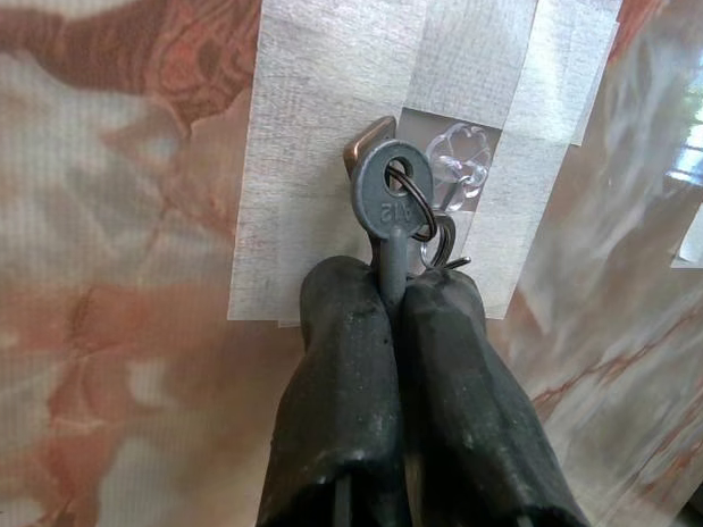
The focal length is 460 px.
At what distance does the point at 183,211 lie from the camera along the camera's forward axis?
8.9cm

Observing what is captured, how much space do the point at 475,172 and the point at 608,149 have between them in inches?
2.30

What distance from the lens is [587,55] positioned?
12.3cm

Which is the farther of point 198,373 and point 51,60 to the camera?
point 198,373

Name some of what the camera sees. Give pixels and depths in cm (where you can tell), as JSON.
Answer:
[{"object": "clear taped hook", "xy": [452, 175]}, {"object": "keys", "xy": [390, 215], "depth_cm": 9.5}]

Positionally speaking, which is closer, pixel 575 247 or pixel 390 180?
pixel 390 180

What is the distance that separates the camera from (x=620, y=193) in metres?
0.17

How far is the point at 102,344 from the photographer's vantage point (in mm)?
93

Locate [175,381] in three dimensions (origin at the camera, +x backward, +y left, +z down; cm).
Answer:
(-10.6, 4.1, 2.7)

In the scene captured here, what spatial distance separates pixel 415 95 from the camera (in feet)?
0.34

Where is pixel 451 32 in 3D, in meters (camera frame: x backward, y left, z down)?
(-0.100, -0.022, -0.050)

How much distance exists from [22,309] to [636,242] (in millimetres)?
208

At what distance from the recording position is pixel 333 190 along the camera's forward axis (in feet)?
0.34

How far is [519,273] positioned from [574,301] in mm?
47

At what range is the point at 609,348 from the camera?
0.746 feet

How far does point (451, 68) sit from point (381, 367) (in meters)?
0.07

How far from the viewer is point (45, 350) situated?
88mm

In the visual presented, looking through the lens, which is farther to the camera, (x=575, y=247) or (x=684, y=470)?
(x=684, y=470)
